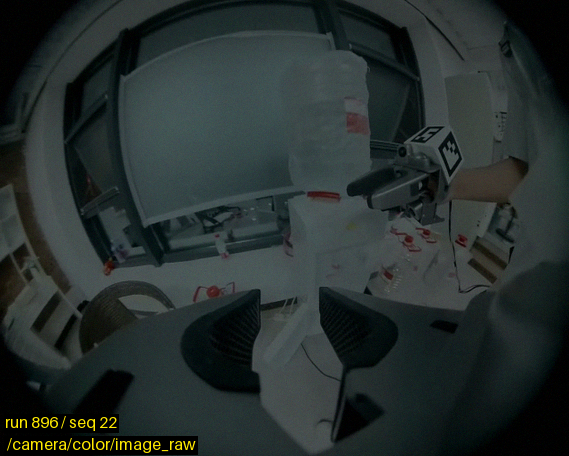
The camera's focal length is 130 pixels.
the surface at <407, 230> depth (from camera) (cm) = 108
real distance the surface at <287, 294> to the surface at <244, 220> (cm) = 70
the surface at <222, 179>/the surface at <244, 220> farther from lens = surface at <244, 220>
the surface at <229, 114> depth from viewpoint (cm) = 67
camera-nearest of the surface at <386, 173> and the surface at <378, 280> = surface at <386, 173>
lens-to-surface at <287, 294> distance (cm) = 94
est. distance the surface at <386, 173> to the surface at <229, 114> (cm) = 94
